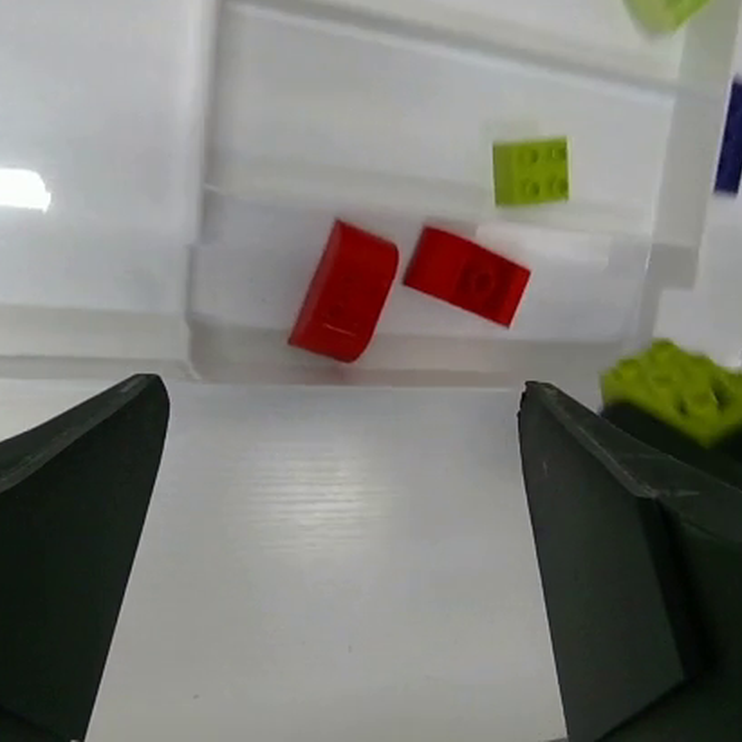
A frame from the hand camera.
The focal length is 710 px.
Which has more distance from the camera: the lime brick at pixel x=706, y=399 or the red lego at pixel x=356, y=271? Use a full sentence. As for the red lego at pixel x=356, y=271 and the lime brick at pixel x=706, y=399, the farther away is the red lego.
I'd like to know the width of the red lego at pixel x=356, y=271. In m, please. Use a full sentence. From the image, the width of the red lego at pixel x=356, y=271 is estimated at 0.034 m.
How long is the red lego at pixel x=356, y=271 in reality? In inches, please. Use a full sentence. The overall length of the red lego at pixel x=356, y=271 works out to 2.3 in.
